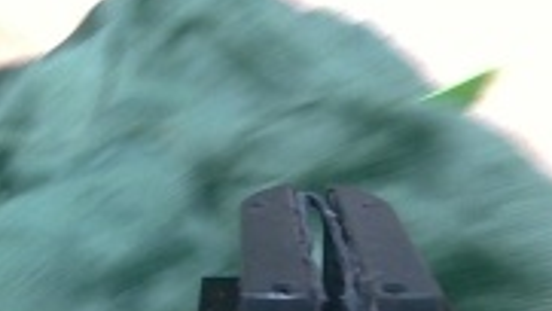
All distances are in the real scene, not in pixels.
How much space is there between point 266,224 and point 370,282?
21 millimetres

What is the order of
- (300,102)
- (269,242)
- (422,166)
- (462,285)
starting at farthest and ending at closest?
(300,102) → (422,166) → (462,285) → (269,242)

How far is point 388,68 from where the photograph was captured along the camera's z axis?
17.7cm

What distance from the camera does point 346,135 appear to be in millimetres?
153

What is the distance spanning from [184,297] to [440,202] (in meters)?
0.06

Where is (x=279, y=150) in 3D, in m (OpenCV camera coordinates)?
(0.001, -0.001, 0.158)

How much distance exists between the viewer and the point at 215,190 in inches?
6.08

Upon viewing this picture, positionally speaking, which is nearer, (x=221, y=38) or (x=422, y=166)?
(x=422, y=166)

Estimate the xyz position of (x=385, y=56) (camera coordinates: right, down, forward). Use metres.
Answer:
(0.029, -0.026, 0.181)

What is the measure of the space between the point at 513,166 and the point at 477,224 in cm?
1.8

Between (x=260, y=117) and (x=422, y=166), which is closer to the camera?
(x=422, y=166)

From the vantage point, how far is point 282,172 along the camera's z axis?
0.507 ft

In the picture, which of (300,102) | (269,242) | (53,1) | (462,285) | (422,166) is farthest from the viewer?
(53,1)

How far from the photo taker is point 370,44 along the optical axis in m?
0.18

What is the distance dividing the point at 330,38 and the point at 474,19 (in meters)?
0.09

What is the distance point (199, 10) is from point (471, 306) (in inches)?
4.40

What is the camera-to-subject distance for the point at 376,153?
148 mm

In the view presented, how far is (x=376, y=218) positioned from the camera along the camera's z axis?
9.5 centimetres

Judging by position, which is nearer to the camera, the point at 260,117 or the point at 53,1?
the point at 260,117

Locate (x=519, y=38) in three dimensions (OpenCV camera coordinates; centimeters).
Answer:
(8.4, -4.0, 23.5)

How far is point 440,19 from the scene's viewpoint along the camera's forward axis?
24.8 centimetres

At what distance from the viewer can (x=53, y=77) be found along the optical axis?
192 mm

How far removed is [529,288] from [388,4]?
0.16 m
